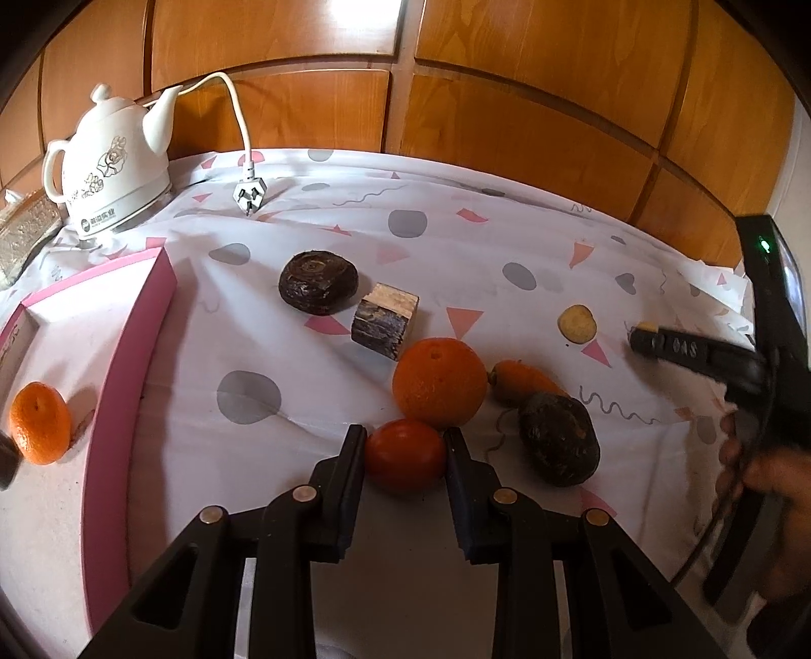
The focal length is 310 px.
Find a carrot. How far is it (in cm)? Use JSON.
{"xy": [527, 381], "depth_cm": 14.2}
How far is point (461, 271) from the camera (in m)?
0.223
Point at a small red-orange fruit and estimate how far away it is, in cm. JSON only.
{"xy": [404, 455], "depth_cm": 10.2}
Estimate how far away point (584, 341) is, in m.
0.189
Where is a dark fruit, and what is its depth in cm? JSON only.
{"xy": [559, 439], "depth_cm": 11.1}
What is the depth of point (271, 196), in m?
0.278
